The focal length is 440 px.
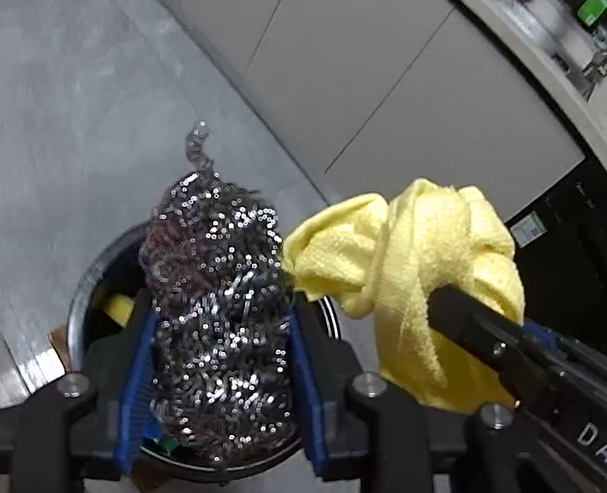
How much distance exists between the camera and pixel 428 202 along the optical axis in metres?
0.162

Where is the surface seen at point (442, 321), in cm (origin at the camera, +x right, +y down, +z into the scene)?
(5.2, 2.9, 15.4)

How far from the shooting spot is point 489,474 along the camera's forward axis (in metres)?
0.061

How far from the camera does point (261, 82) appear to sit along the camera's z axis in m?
1.356

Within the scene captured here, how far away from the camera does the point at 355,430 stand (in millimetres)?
76

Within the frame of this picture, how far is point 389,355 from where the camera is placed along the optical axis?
0.168m

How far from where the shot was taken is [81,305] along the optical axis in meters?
0.314

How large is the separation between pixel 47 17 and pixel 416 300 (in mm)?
1686

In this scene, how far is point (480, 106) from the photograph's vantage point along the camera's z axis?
901 millimetres

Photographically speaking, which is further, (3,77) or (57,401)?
(3,77)

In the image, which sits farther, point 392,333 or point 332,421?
point 392,333

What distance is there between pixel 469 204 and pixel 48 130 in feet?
4.057

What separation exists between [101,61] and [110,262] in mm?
1237

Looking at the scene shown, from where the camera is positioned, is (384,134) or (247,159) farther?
(247,159)

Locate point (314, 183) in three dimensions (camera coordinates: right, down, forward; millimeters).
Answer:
(36, -205, 1404)

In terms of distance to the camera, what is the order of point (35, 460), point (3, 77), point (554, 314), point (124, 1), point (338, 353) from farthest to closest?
1. point (124, 1)
2. point (3, 77)
3. point (554, 314)
4. point (338, 353)
5. point (35, 460)

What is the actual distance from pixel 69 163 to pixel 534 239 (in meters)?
1.218

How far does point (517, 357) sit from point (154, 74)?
1.482 m

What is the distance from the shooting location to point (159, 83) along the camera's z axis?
52.59 inches

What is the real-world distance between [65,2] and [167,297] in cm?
176.8

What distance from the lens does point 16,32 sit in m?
1.138

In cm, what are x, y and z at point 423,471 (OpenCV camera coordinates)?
(2.1, 3.6, 6.2)

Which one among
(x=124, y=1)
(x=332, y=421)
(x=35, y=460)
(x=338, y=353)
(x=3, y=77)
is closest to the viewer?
(x=35, y=460)
